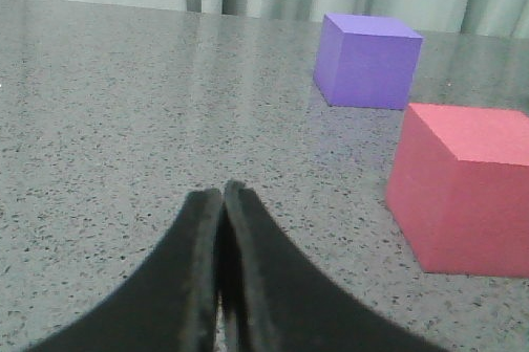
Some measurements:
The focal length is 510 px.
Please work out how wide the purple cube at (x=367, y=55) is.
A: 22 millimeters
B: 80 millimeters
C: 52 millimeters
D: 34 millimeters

B

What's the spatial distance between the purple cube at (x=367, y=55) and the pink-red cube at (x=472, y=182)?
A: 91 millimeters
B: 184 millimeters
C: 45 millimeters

B

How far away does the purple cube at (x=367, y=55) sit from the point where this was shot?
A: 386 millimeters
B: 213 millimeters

A

